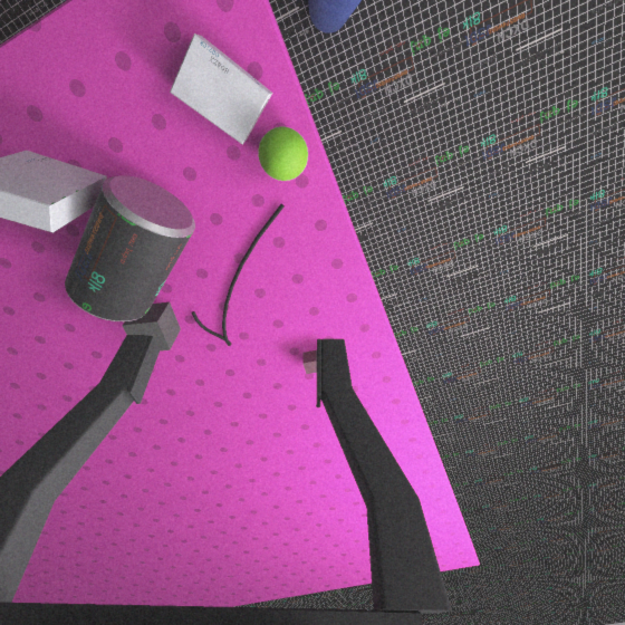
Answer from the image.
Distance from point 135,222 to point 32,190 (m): 0.073
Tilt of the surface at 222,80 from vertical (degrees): 90
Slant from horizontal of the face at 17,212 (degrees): 0
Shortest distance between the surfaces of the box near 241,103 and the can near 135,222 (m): 0.076
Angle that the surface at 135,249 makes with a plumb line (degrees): 76
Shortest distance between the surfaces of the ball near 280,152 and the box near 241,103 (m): 0.011
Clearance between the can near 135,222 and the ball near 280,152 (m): 0.076
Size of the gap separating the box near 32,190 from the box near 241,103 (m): 0.100
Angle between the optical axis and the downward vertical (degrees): 34
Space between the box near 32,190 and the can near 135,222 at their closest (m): 0.006
